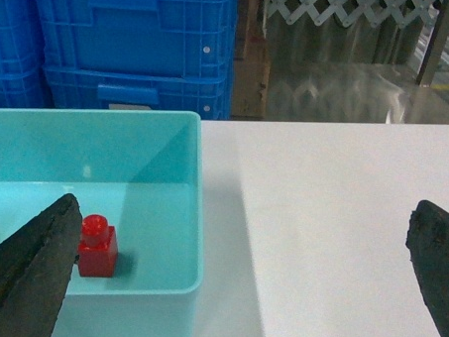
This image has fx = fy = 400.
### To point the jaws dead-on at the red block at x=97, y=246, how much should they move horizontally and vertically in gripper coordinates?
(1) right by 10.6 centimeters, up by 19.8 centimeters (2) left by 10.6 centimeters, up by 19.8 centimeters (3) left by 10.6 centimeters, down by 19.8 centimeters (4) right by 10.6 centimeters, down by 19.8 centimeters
3

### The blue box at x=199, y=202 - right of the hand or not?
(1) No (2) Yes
1

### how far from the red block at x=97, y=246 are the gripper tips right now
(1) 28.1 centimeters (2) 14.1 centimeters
1

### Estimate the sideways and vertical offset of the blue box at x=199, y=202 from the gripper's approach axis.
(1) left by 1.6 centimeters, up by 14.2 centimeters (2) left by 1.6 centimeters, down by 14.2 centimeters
2

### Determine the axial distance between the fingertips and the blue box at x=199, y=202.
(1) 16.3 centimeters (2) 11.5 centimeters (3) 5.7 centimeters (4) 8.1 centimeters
1

